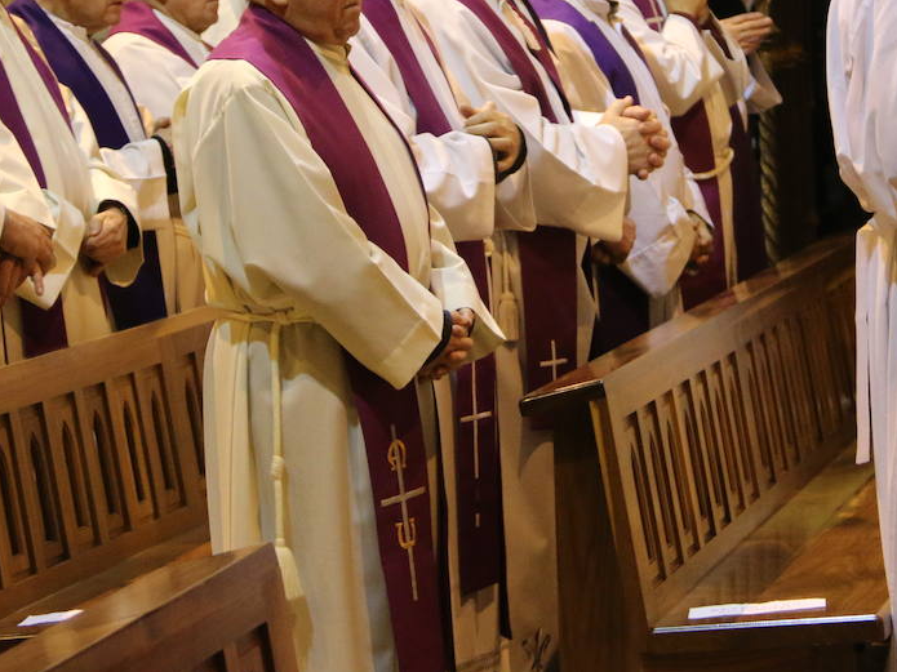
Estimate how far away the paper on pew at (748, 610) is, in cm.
765.3
